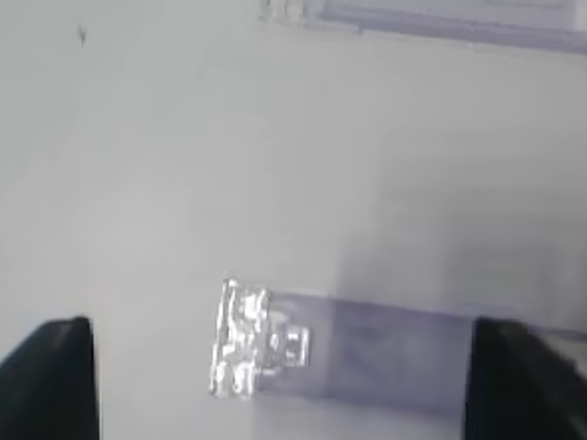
Operator: Please estimate how far pixel column 578, row 18 lies from pixel column 526, row 210. [millimeters] Tell me briefly.
Robot: Looks like 69mm.
Operator: Distance of pixel column 217, row 417 from the lens (millimeters)? Tell me briefly.
Robot: Looks like 335mm.
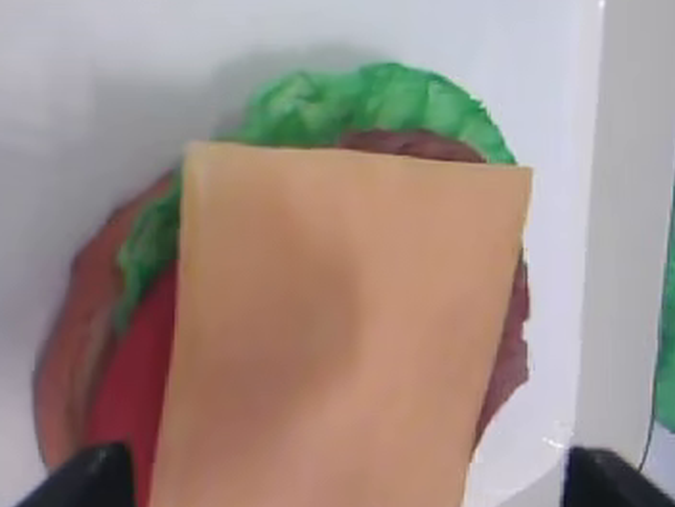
Operator: Please estimate how far pixel column 73, row 375 lies from pixel column 349, row 404. [millimeters] Tell me briefly.
Robot: Looks like 52mm.
Operator: Distance of pixel column 292, row 367 from the lens (millimeters)? Tell me briefly.
Robot: Looks like 169mm.
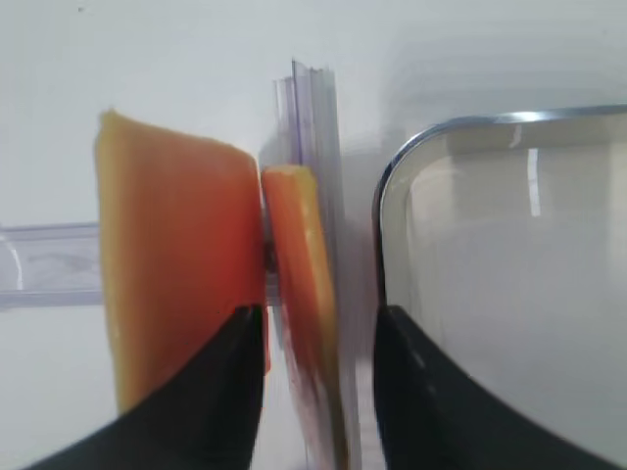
Operator: Please estimate how far pixel column 354, row 433 lies from pixel column 153, row 36. [millimeters] Tell me briefly.
Robot: Looks like 177mm.
Operator: Distance of pixel column 354, row 433 from the lens (millimeters)? Tell me briefly.
Robot: Looks like 191mm.
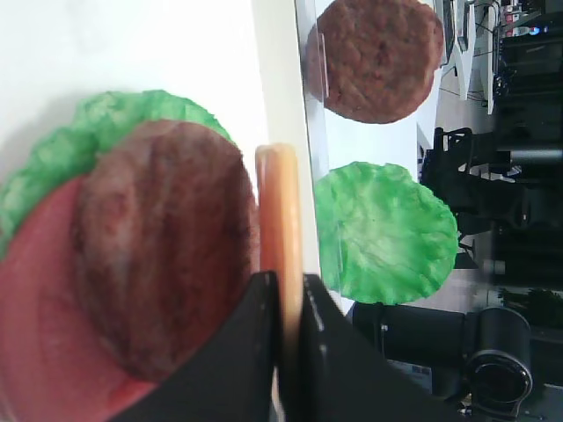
Operator: Please estimate how far pixel column 361, row 36 lies from pixel column 351, row 22. [millimeters] Tell me briefly.
Robot: Looks like 11mm.
Operator: Distance of pixel column 306, row 362 from the lens (millimeters)? Tell me briefly.
Robot: Looks like 91mm.
